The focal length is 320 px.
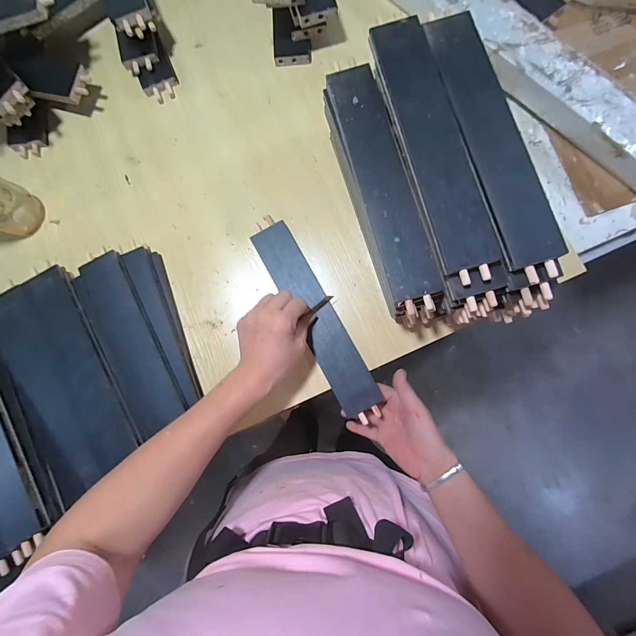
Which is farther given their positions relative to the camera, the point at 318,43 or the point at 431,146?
the point at 318,43

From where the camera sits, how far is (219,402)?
34.9 centimetres

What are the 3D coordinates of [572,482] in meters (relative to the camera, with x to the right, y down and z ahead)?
(0.967, 0.624, 1.236)

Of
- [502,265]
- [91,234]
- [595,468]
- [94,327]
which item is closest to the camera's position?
[502,265]

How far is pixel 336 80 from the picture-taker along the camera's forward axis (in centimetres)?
39.0

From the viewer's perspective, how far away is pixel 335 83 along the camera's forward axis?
389 mm

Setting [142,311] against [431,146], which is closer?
[431,146]

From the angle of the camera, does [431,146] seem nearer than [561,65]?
Yes

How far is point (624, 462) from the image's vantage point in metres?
1.255

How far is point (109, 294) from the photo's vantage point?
1.411 feet

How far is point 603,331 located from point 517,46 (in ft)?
4.334

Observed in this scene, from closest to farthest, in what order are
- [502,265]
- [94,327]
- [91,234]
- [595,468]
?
[502,265], [94,327], [91,234], [595,468]

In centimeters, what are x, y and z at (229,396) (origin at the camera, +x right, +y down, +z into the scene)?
(-9.7, 8.6, 35.4)

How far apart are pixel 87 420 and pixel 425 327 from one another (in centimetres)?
45.0

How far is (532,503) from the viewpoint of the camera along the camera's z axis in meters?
1.208

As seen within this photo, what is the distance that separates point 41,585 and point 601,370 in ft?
5.628

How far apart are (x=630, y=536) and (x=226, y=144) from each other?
1834 mm

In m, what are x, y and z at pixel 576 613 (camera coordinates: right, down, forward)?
(0.231, 0.265, 0.291)

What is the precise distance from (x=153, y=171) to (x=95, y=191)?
0.093 metres

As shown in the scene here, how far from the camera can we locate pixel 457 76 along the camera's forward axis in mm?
341

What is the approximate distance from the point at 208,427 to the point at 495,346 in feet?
4.072

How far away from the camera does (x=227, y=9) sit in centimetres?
53.7

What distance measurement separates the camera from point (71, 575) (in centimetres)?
21.9
